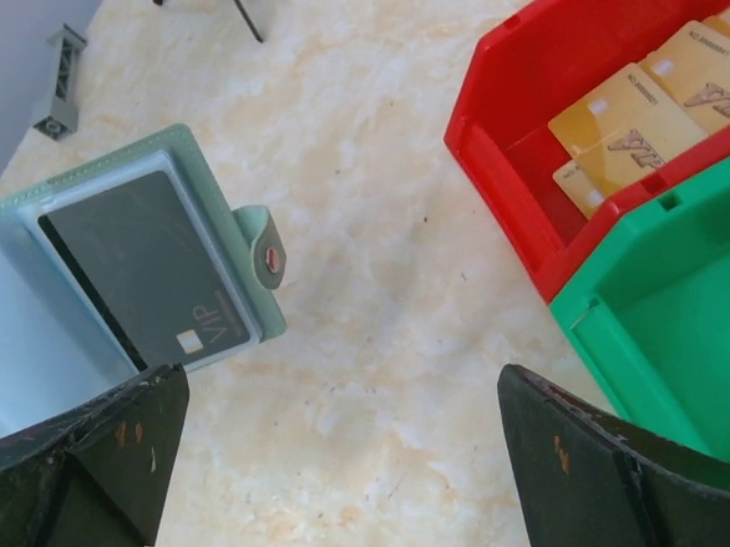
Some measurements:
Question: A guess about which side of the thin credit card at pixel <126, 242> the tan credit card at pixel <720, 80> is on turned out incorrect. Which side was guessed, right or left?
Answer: left

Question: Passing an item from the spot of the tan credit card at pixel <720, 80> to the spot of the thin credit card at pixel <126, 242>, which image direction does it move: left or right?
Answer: left

